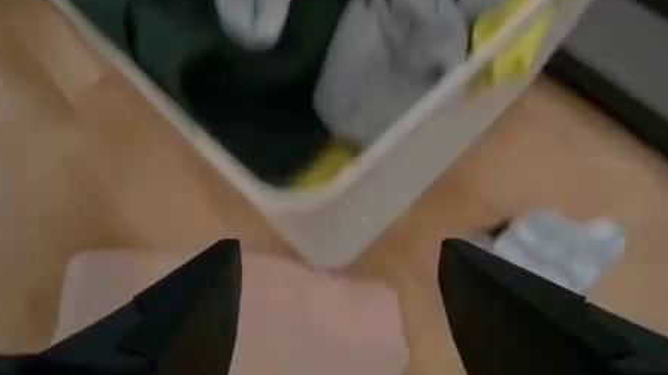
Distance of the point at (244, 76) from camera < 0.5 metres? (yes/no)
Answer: Yes
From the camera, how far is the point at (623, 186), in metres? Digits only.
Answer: 0.41
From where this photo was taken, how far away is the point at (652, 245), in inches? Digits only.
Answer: 15
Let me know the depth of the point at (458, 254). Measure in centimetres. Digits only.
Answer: 10
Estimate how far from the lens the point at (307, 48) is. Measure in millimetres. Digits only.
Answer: 229
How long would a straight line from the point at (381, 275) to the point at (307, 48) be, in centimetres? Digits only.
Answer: 22
